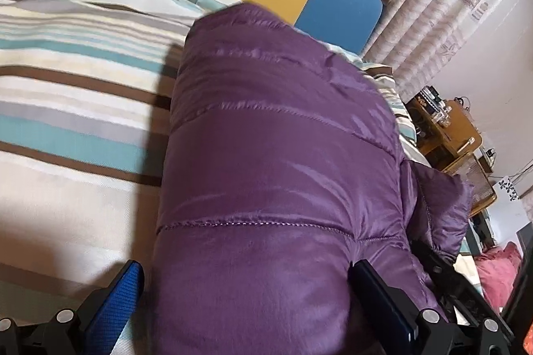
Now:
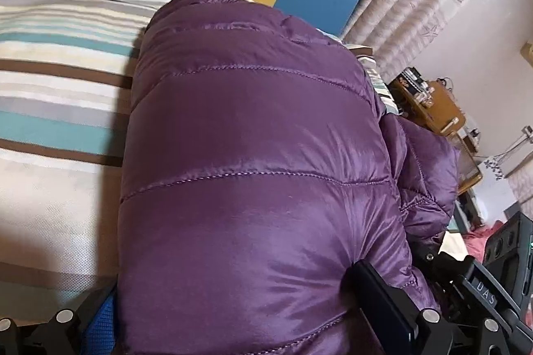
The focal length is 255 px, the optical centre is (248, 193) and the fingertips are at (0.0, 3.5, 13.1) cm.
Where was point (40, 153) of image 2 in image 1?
[71, 166]
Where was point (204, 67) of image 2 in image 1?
[253, 104]
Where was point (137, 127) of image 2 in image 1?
[178, 153]
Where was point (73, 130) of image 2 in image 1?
[104, 146]
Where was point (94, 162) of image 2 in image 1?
[127, 180]
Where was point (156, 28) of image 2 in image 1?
[196, 46]
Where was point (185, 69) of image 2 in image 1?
[234, 101]
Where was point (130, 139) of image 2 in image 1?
[169, 165]
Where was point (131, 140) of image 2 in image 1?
[171, 166]
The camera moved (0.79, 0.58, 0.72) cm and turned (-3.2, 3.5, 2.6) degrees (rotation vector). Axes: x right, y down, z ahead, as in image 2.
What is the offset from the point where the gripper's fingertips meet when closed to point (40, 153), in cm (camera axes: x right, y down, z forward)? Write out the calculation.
Match in image 1: (71, 166)
Lens distortion: too large to triangulate
Depth ≈ 11.2 cm
Right of the camera ≈ -12.4 cm
Down from the camera ≈ -2.4 cm
Offset = (right, down, depth) - fingertips = (-12.4, -2.4, 11.2) - (0.0, 3.5, 13.1) = (-12.4, -5.9, -1.9) cm
Between the fingers? no
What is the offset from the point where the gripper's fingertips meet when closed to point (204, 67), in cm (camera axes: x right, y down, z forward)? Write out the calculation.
Match in image 1: (253, 104)
Lens distortion: too large to triangulate
Depth ≈ 11.3 cm
Right of the camera ≈ -2.2 cm
Down from the camera ≈ -6.2 cm
Offset = (right, down, depth) - fingertips = (-2.2, -6.2, 11.3) - (0.0, 3.5, 13.1) = (-2.2, -9.7, -1.8) cm
Between the fingers? no
